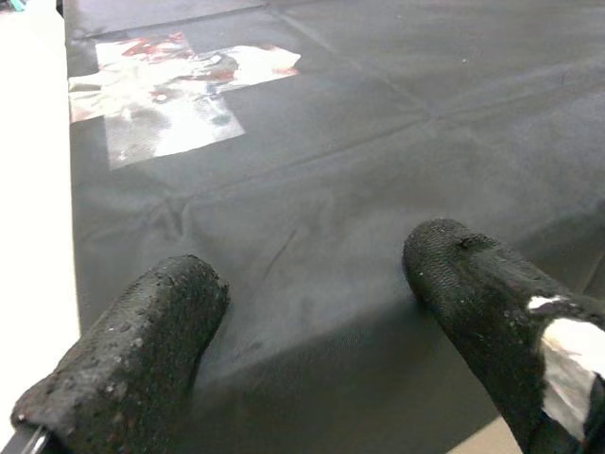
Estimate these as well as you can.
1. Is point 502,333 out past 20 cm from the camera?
no
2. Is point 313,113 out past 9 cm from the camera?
yes
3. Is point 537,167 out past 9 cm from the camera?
yes
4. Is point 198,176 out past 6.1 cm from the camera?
yes
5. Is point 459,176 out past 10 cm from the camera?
yes
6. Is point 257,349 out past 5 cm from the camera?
yes
